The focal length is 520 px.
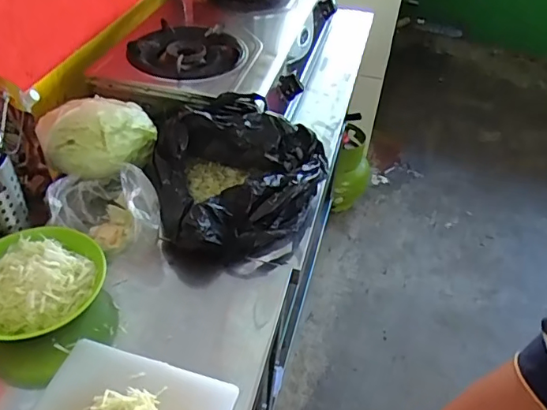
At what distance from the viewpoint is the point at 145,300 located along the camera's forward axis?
692mm

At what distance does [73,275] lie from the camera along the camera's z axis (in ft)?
2.110

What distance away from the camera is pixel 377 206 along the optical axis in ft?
6.372

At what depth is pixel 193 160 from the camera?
863 millimetres

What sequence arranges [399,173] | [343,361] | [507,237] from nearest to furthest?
1. [343,361]
2. [507,237]
3. [399,173]

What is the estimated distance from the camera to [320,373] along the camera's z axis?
1468 millimetres

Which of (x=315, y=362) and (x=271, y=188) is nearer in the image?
(x=271, y=188)

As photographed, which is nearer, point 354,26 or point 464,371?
point 354,26

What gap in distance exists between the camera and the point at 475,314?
63.76 inches

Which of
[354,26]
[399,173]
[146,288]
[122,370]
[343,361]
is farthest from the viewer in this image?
[399,173]

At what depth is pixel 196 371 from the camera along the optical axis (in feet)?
2.003

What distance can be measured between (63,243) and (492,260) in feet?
4.944

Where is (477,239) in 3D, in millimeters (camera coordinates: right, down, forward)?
(728, 123, 1853)

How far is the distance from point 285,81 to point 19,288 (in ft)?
1.858

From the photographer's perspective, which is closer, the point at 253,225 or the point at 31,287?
the point at 31,287

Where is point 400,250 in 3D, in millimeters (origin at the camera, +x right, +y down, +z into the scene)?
(435, 155, 1776)

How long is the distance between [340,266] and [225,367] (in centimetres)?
117.4

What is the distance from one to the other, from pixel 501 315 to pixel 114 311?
1.325 m

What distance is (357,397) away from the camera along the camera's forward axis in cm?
145.1

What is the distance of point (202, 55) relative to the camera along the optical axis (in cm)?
96.5

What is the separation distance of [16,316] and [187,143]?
1.119ft

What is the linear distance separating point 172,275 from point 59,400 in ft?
0.758

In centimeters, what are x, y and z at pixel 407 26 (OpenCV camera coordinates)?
(57.9, -77.2, 223.9)
